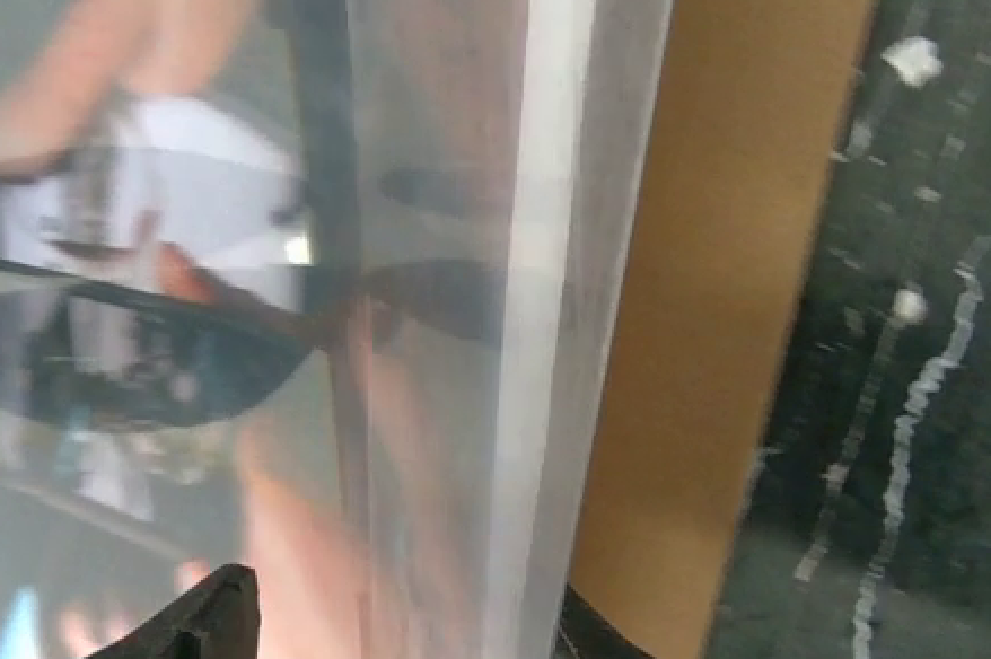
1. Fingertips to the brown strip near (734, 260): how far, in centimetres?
8cm
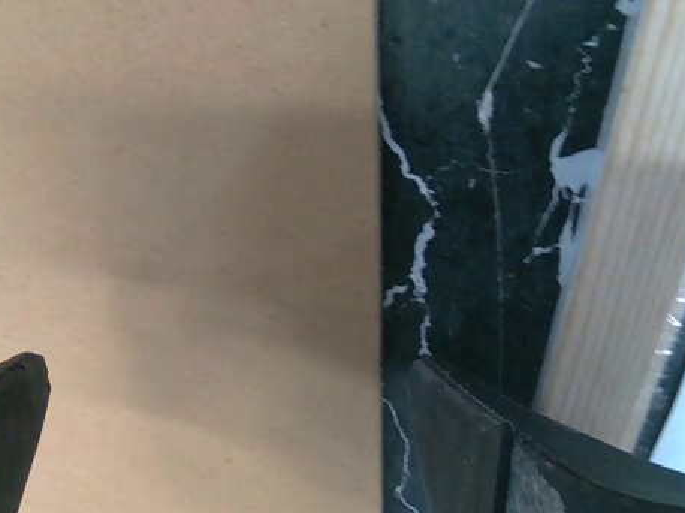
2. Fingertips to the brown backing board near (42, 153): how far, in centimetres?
7cm
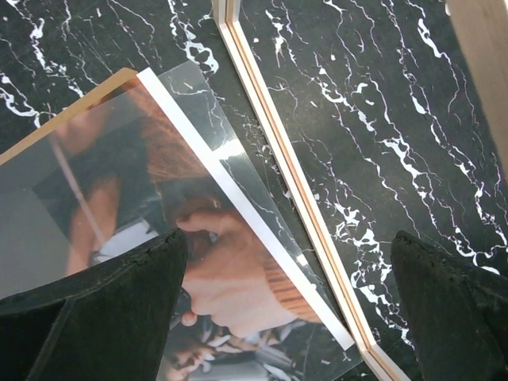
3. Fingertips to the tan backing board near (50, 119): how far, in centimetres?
33cm
